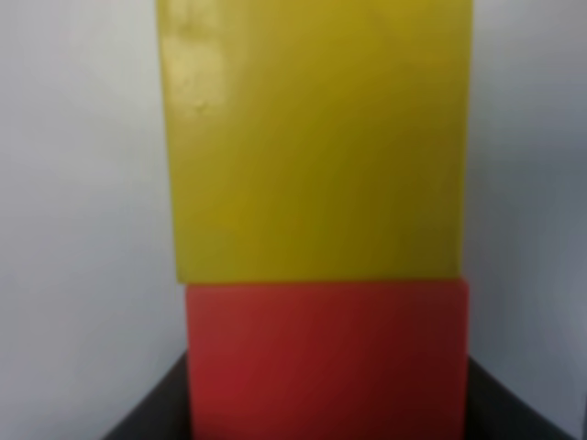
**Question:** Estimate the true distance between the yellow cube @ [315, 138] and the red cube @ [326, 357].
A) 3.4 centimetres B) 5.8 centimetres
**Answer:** A

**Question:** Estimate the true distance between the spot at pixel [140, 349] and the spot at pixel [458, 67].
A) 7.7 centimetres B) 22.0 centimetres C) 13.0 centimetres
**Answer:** A

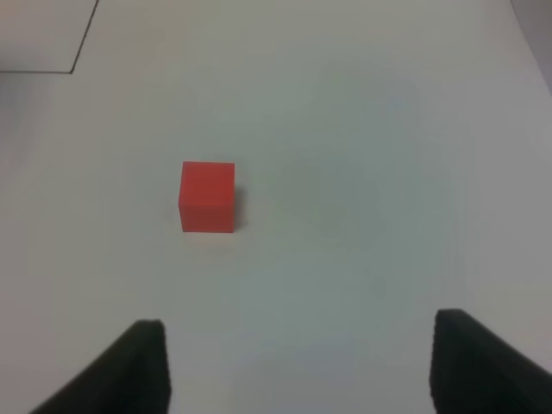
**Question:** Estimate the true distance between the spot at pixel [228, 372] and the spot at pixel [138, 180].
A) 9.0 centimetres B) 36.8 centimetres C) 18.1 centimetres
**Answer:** C

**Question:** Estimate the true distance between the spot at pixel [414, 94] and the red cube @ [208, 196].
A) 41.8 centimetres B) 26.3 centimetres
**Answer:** B

